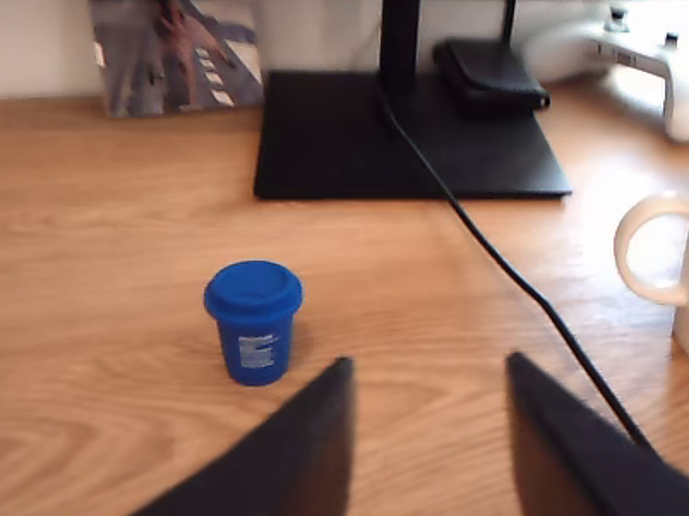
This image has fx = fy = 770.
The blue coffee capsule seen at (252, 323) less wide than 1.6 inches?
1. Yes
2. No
1
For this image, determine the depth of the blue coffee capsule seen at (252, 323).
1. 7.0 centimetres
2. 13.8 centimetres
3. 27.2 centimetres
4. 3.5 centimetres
3
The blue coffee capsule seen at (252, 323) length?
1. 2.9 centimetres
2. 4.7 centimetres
2
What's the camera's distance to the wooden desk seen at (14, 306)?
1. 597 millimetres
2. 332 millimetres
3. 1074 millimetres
2
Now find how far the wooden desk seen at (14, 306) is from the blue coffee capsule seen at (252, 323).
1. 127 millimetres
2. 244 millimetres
1
